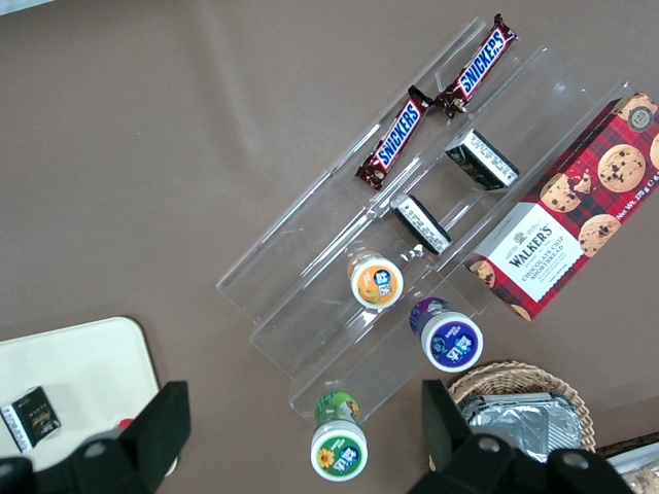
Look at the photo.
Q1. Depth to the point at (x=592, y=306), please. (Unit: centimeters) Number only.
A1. 58.9

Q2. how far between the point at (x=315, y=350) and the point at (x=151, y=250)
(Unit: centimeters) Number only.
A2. 26.6

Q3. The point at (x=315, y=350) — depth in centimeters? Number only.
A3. 57.9

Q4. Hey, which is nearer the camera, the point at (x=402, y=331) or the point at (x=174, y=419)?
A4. point at (x=174, y=419)

